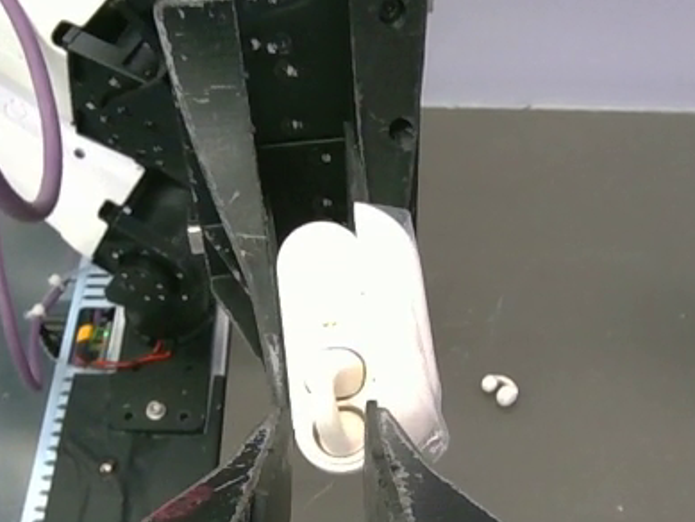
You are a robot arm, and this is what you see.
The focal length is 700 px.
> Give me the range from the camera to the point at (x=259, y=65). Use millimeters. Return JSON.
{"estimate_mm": 213}
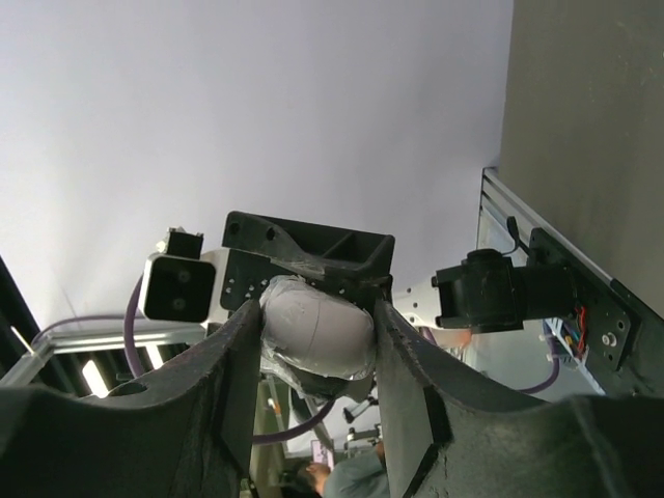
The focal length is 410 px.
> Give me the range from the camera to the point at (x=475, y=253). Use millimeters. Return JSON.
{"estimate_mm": 444}
